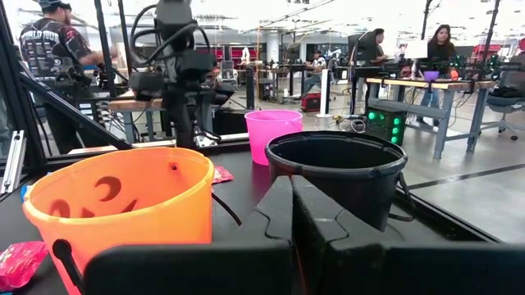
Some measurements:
the orange bucket near (x=128, y=197) L/R of the fingertips	Left.
the red candy packet near (x=22, y=257) ahead of fingertips along the gripper's pointing direction	15.7 cm.
the black bucket near (x=343, y=156) from gripper fingertips	34.5 cm.
the orange bucket near (x=128, y=197) forward separation from the jaw tips along the gripper's pointing direction	21.8 cm.
left or right from the jaws to the red candy packet near (x=22, y=257)	Left.
the red candy packet near (x=22, y=257) up/down from approach axis (gripper frame)	Down 18.3 cm.
